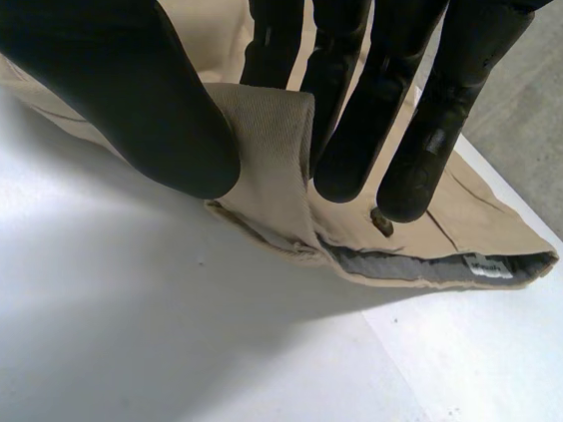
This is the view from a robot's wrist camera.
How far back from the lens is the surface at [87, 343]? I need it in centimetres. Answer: 13.1 cm
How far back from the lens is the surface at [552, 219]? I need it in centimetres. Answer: 59.7 cm
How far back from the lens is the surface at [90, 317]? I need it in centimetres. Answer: 13.7 cm
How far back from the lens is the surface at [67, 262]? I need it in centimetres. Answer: 14.5 cm
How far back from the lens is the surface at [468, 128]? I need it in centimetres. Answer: 67.3 cm
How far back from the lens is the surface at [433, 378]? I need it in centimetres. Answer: 19.7 cm
